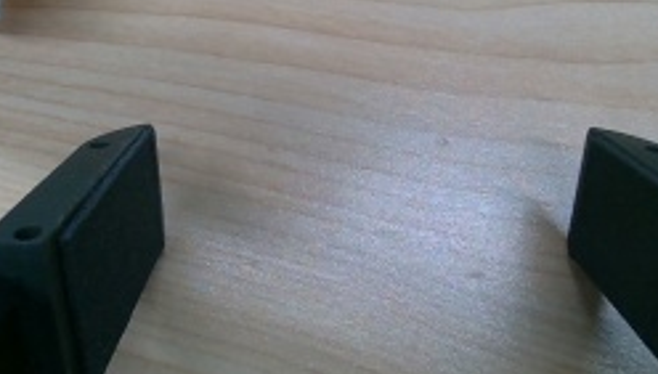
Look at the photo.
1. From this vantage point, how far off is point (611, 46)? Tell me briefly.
12.2 cm.
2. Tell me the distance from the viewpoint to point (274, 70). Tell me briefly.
11.8 cm, roughly.
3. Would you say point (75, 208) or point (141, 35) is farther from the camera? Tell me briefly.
The farther one is point (141, 35).
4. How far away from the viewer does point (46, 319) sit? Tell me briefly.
6.4 cm or so.
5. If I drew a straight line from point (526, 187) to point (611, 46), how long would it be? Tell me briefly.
Somewhere around 4.0 cm.
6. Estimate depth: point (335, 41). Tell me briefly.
It's 12.2 cm away.
